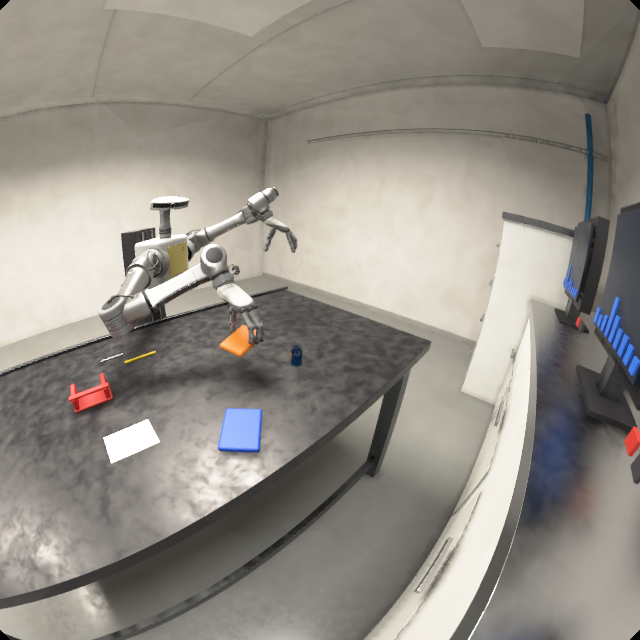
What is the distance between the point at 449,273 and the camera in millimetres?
2855

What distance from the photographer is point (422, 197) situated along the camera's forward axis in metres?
2.802

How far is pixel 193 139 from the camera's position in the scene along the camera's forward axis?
127.89 inches

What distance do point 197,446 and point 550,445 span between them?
759 mm

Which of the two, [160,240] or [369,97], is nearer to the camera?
[160,240]

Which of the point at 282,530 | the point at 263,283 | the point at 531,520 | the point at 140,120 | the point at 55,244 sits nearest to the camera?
the point at 531,520

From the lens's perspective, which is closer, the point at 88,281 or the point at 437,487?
the point at 437,487

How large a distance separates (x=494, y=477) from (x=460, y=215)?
107.77 inches

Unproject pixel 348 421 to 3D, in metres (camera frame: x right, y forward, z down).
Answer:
(0.071, 0.631, 0.252)

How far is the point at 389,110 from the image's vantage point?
264.8cm

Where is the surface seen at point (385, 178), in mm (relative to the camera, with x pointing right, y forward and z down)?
(837, 3036, -1808)

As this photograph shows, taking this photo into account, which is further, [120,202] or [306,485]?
[120,202]

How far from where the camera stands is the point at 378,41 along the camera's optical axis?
1496 mm

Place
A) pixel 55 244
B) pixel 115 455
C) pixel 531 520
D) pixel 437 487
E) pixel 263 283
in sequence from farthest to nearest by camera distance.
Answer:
pixel 263 283
pixel 55 244
pixel 437 487
pixel 115 455
pixel 531 520

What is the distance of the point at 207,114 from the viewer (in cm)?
320.7

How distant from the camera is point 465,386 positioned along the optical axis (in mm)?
2017

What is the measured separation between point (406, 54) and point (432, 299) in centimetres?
285.5

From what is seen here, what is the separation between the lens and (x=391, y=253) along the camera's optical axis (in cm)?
330.5

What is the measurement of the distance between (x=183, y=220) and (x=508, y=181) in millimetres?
4454

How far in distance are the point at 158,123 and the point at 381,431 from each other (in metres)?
4.642

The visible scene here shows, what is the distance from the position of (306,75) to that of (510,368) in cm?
381.3

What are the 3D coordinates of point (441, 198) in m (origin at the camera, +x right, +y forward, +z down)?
(1.396, 2.652, -1.396)

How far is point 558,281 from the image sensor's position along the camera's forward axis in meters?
1.324
